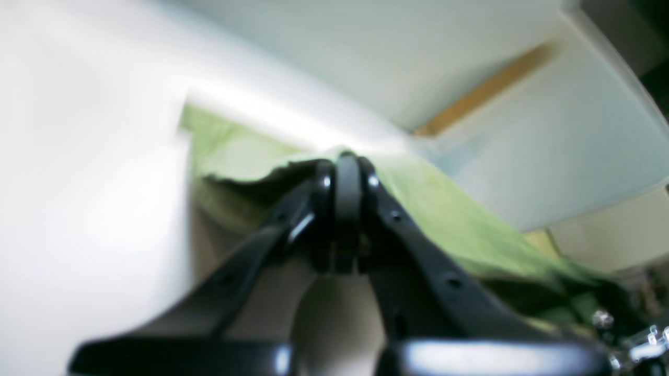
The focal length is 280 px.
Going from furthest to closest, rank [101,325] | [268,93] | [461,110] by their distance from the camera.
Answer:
[461,110]
[268,93]
[101,325]

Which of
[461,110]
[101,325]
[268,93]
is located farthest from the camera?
[461,110]

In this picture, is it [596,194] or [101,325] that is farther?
[596,194]

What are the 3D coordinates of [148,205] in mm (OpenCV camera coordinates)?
(-208, 16, 307)

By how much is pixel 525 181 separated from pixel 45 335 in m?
0.83

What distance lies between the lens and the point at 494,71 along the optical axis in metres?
0.67

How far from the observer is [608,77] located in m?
0.58

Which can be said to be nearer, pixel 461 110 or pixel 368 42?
pixel 368 42

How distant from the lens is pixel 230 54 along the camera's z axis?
495mm

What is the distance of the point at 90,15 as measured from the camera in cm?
36.7

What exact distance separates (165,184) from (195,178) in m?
0.03

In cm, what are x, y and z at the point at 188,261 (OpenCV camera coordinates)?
(-16.4, 7.6, 30.5)

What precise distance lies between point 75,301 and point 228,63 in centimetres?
39.6

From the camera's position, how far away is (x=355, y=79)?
648 millimetres

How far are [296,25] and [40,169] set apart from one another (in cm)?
44.4

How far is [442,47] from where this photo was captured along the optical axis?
0.60 meters

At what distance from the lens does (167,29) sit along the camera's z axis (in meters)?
0.44

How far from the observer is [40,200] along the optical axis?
0.835 feet

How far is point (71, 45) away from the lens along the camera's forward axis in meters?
0.34

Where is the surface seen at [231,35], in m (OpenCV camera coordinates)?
(-0.199, -0.286, 0.520)

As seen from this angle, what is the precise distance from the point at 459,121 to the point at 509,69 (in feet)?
0.57

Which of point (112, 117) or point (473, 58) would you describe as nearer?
point (112, 117)

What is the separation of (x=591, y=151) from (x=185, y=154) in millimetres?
761
